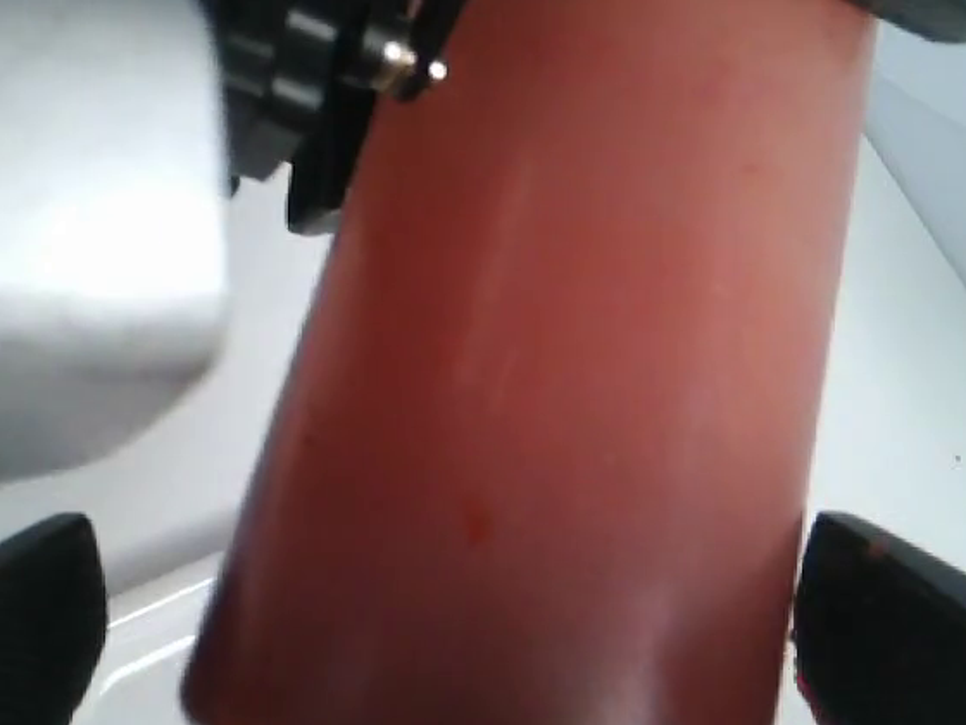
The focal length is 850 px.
I want to know the distance between the gripper fingertips and the bottle. In m, please. Digits only.
0.042

